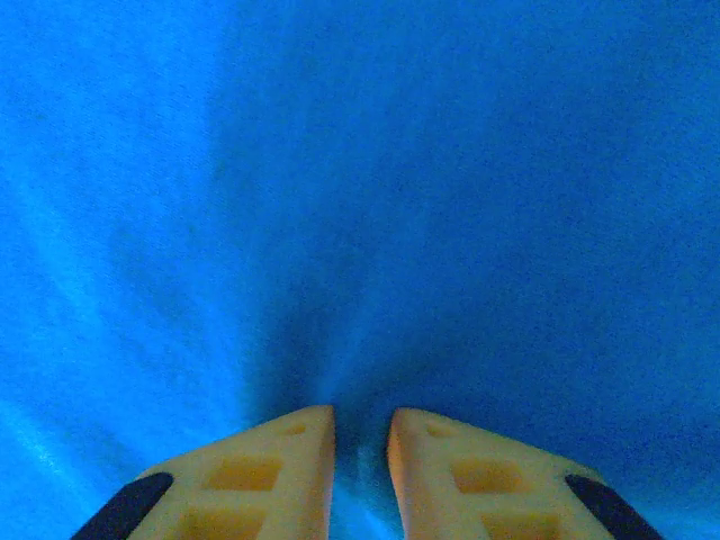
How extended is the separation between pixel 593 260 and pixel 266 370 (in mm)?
67

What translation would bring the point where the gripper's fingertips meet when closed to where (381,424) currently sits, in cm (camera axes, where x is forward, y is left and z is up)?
(-0.4, -0.3, 0.3)

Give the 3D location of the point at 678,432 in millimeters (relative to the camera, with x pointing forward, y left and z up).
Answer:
(73, -53, -27)

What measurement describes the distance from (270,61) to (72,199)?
5.6 cm

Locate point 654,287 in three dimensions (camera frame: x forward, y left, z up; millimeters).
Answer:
(70, -48, -3)

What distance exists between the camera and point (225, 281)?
0.304 ft

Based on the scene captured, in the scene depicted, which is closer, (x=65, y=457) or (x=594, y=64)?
(x=594, y=64)

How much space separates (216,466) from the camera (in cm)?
6.7

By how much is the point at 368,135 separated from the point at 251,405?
0.063m

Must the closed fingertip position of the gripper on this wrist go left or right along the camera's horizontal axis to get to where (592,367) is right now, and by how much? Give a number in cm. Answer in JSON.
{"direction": "right", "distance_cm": 3.9}

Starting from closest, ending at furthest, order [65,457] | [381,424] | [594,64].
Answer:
[594,64] → [381,424] → [65,457]

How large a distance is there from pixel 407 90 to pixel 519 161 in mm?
23

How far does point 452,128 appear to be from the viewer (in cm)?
7.5

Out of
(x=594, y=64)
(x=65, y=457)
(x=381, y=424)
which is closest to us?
(x=594, y=64)

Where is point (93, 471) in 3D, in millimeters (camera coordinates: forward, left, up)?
(115, 71, -54)

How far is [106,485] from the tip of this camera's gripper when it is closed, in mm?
75

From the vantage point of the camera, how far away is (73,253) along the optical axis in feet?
0.334

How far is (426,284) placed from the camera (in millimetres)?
81

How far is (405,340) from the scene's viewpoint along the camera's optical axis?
8.4 cm

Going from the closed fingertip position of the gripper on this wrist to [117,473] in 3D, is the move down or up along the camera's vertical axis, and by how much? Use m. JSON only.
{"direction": "down", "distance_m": 0.019}

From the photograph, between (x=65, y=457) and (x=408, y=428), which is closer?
(x=408, y=428)

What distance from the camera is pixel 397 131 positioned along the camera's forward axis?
0.078m

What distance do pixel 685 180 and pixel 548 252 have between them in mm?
22

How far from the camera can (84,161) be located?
0.311 feet

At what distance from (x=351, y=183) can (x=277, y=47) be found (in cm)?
2.8

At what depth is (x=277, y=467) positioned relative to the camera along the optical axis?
7.0cm
